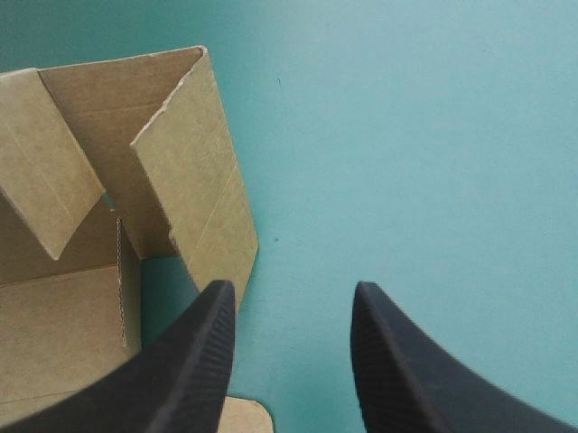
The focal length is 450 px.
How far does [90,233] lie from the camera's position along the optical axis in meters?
0.356

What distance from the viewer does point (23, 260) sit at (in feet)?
1.194

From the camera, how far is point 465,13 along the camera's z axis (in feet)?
1.563

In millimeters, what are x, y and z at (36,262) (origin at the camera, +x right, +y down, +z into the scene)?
(-206, 55, 370)

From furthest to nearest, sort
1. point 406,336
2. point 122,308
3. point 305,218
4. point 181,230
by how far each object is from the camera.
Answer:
point 305,218 → point 122,308 → point 181,230 → point 406,336

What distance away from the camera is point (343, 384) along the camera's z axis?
0.346m

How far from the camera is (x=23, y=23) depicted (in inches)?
19.54

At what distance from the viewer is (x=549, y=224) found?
38.8 centimetres

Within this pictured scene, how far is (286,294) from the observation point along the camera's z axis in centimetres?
37.5

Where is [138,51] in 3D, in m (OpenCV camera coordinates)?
(-0.158, -0.153, 0.476)

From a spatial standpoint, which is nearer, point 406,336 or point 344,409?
point 406,336

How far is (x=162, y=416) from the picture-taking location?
0.202 ft

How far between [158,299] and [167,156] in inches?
7.85

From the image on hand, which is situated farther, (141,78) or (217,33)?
(217,33)

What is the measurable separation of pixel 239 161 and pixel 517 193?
25.3 centimetres

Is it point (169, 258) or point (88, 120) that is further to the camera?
point (169, 258)

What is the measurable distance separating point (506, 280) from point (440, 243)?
59 millimetres

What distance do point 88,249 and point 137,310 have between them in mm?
65

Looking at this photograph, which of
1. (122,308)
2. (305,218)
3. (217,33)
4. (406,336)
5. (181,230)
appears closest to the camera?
(406,336)

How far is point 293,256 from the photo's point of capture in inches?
15.25

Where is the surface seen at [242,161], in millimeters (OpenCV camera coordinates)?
(-43, -32, 424)

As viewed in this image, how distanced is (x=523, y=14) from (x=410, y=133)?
191 millimetres

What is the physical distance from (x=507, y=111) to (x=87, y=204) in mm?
378
